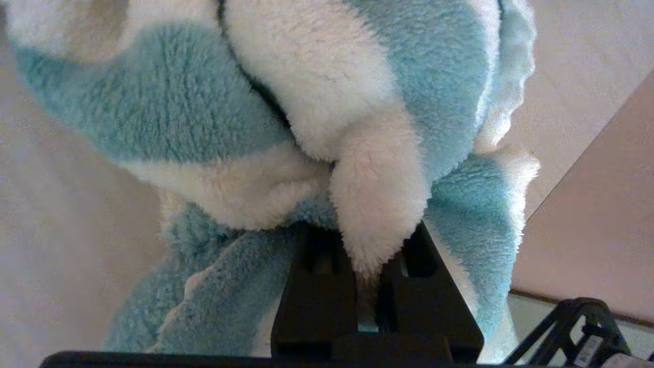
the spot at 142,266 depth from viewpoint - 16.6 centimetres
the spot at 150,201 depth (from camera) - 17.2 centimetres
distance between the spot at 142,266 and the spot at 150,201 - 3.3 centimetres
